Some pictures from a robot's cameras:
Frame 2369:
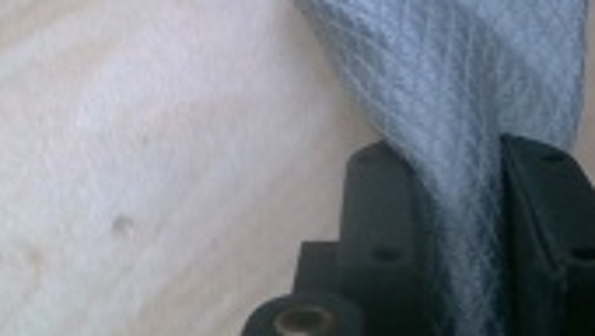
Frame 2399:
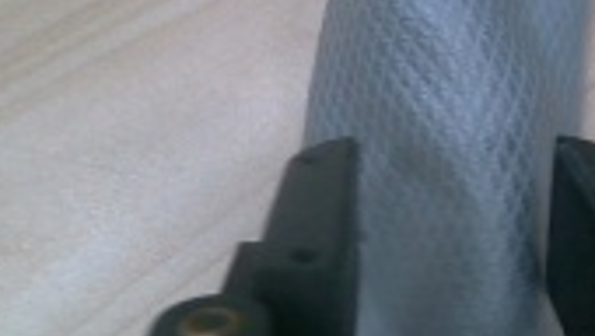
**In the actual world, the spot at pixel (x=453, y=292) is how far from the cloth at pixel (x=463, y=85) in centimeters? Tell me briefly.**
About 2.6 cm apart.

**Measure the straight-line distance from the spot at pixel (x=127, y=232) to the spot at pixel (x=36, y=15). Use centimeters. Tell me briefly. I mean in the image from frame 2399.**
About 4.5 cm apart.

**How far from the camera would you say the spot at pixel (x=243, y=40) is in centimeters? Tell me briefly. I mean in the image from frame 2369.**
Close to 13.3 cm.

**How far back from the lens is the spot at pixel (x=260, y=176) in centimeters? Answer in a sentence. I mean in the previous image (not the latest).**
The depth is 13.2 cm.

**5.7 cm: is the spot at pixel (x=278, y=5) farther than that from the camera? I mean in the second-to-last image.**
yes

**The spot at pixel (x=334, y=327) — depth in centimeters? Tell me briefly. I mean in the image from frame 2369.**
Roughly 6.8 cm.

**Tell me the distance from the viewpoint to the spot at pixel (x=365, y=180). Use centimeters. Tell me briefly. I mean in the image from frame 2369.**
Roughly 9.2 cm.

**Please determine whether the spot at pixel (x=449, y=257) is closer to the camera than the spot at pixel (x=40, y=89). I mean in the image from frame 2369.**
yes

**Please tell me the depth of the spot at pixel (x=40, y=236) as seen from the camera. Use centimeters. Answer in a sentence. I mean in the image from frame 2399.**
That's 14.2 cm.

